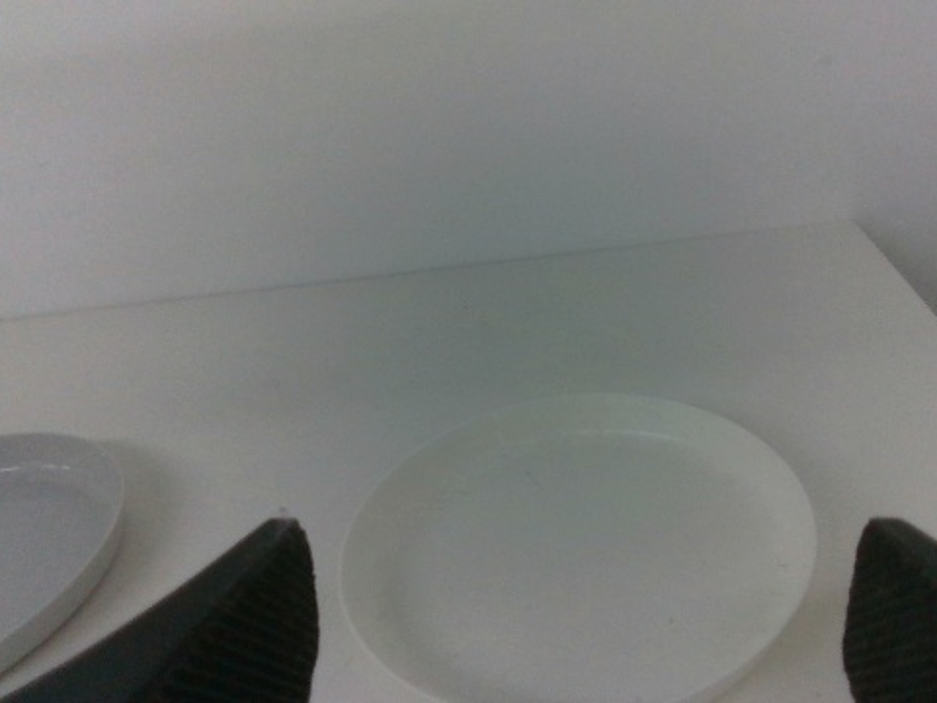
Projected onto the approach axis, the distance from the fingertips to the white bowl at (578,541) comes to 0.215m.
